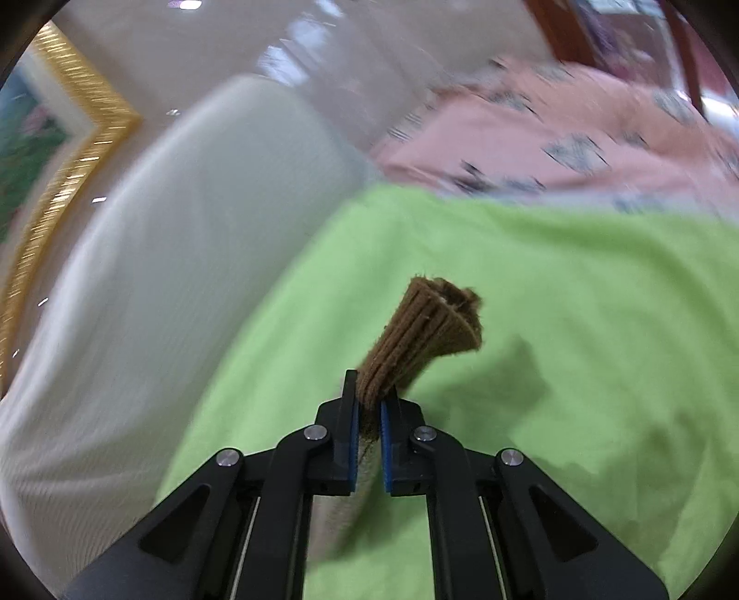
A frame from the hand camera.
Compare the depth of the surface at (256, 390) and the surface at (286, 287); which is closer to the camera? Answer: The surface at (256, 390)
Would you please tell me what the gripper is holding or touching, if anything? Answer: A brown piece of fabric
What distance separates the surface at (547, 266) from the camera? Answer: Approx. 216 mm
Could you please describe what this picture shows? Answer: A black two-fingered gripper is in front of draped fabrics in green, white and patterned pink, with a brown piece of cloth between its fingertips and part of an ornate gold frame at the left.
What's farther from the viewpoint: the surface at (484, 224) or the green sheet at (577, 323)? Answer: The surface at (484, 224)
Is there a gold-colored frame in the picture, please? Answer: Yes, at the left.
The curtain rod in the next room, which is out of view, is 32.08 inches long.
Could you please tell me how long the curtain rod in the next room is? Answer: The curtain rod in the next room is 32.08 inches long.
